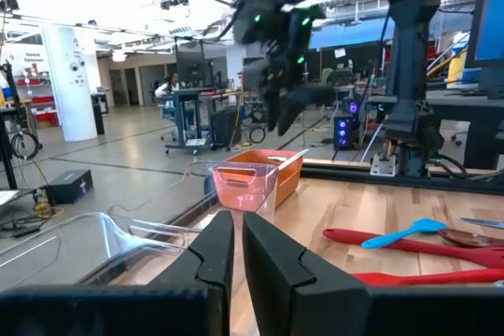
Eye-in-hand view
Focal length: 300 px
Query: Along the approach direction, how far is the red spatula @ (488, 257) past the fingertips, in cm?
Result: 16.6 cm or so.
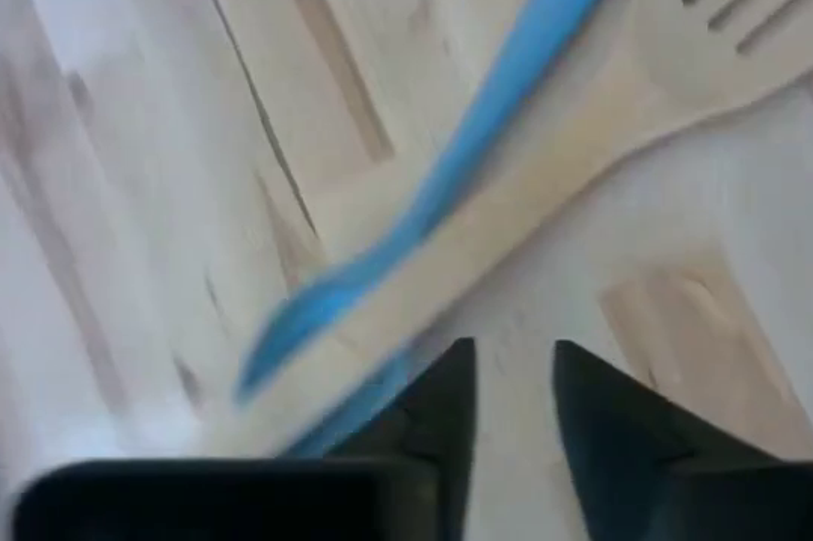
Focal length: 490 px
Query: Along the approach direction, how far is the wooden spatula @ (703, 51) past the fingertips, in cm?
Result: 7.8 cm or so.
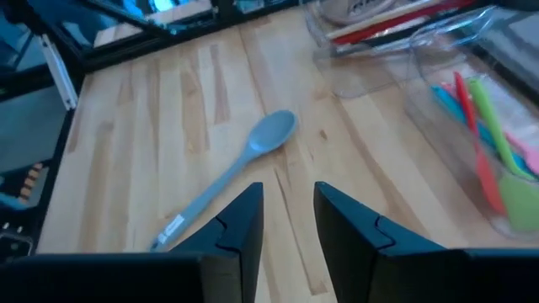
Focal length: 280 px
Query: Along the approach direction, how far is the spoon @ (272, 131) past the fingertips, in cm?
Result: 29.8 cm or so.
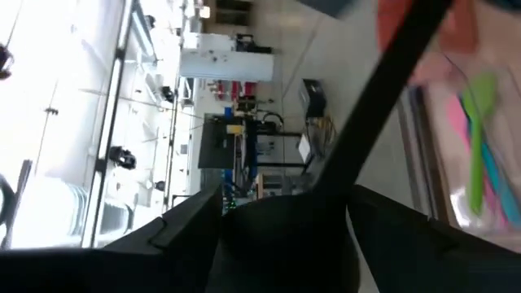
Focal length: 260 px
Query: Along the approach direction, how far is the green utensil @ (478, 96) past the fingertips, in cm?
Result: 29.3 cm or so.
